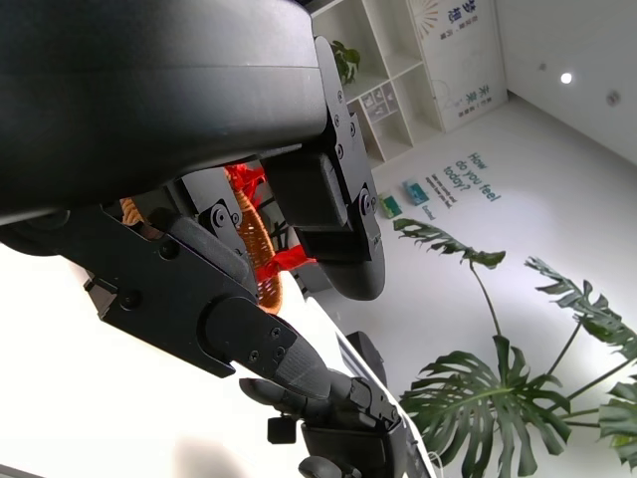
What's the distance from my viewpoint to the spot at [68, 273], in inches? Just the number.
10.4
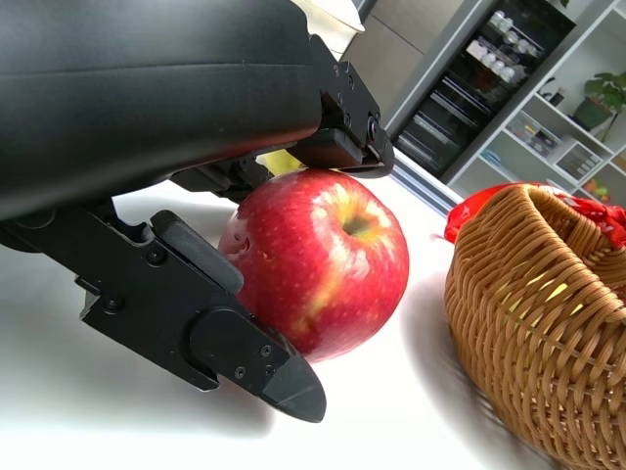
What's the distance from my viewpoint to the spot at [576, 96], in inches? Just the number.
111.9
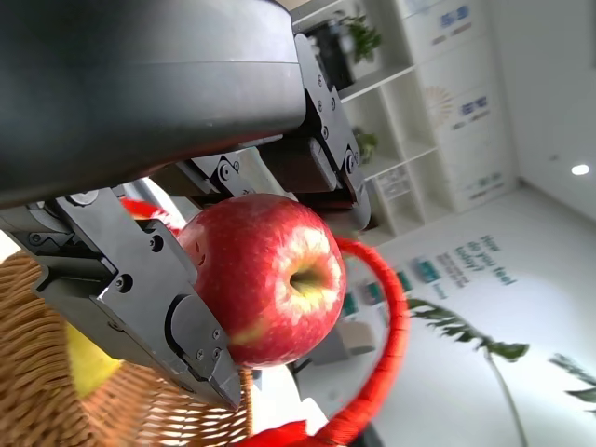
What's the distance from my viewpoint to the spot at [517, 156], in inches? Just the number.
144.5
